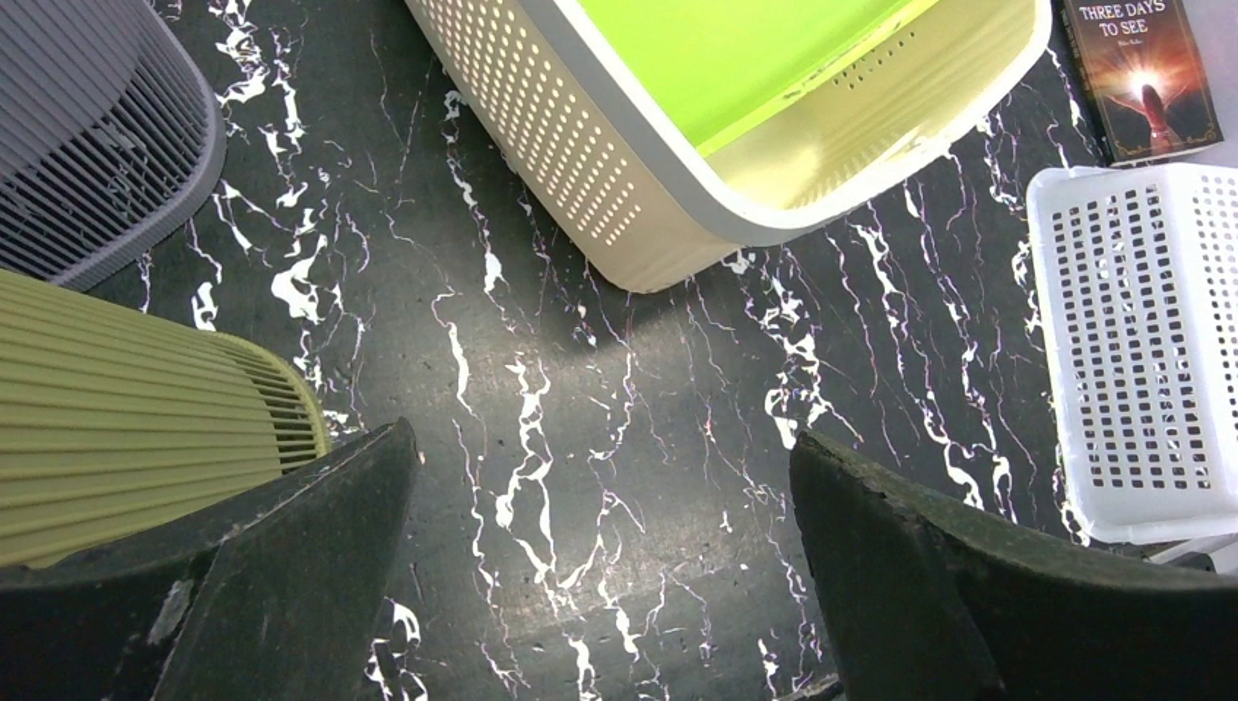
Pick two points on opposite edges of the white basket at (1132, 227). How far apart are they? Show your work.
Real span ≈ 31.5 cm
Edge pixels: (1133, 171), (1133, 542)
Span in the image = 542 − 171 = 371 px
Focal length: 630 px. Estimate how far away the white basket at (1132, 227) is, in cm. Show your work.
Distance from the camera = focal length × real span / span in the image = 630 × 31.5 / 371 = 53.5 cm
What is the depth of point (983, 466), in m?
0.530
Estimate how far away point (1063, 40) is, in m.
0.636
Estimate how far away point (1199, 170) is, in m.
0.510
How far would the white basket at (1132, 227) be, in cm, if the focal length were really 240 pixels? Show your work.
Distance from the camera = focal length × real span / span in the image = 240 × 31.5 / 371 = 20.4 cm
